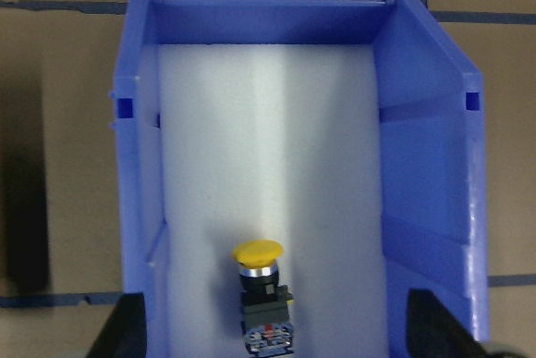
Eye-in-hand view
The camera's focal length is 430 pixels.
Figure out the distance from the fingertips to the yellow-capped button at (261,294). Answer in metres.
0.153
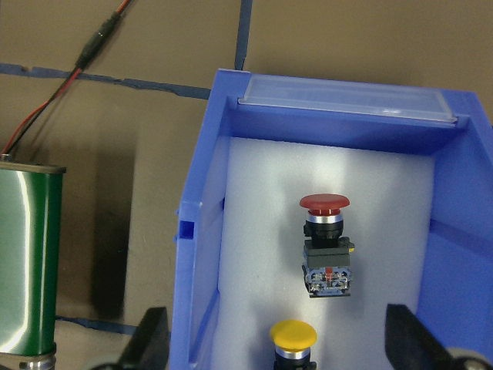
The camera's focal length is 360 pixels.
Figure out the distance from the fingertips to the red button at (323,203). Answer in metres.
0.129
